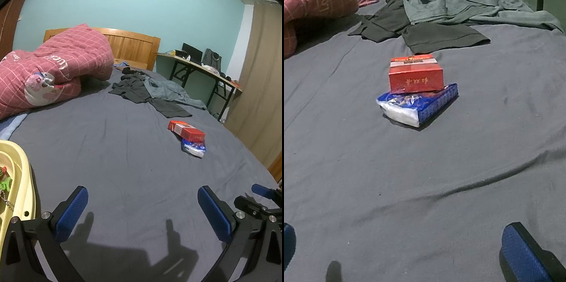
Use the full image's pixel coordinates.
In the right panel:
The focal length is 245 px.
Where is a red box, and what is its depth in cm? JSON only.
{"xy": [416, 75], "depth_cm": 23.8}
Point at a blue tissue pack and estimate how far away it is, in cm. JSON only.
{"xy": [419, 104], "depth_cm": 22.8}
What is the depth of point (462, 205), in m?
0.163
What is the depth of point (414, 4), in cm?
49.7
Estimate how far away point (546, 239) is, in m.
0.130
